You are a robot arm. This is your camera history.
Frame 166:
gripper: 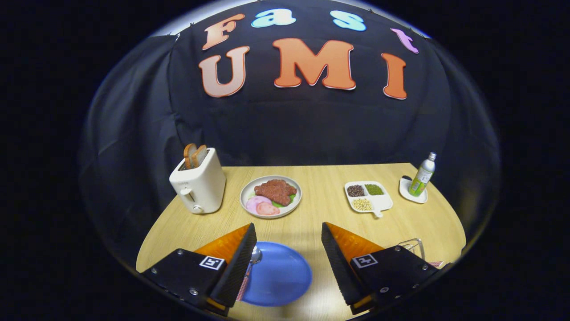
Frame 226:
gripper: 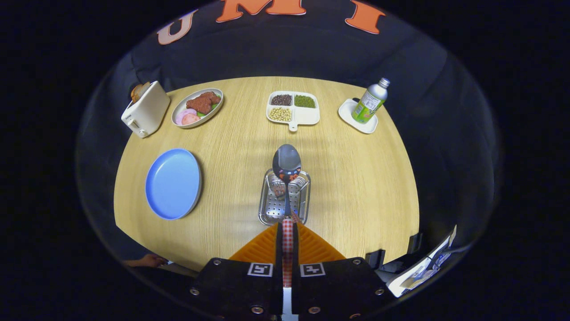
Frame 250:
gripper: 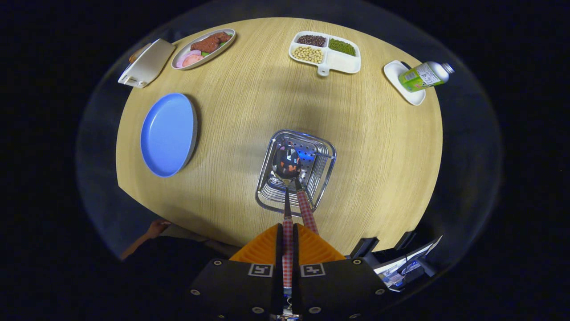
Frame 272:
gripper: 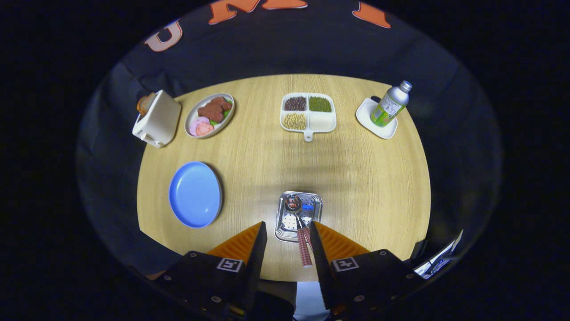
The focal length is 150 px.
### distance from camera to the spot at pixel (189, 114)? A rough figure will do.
41 centimeters

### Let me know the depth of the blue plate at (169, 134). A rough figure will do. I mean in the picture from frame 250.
24 centimeters

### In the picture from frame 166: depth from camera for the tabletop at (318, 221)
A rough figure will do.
37 centimeters

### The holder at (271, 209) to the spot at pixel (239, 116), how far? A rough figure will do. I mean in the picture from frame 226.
31 centimeters

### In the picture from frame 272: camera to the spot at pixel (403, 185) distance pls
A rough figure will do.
29 centimeters

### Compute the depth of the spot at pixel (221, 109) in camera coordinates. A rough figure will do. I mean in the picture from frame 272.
39 centimeters

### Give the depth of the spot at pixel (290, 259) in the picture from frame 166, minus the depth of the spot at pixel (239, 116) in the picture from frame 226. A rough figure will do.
-13 centimeters

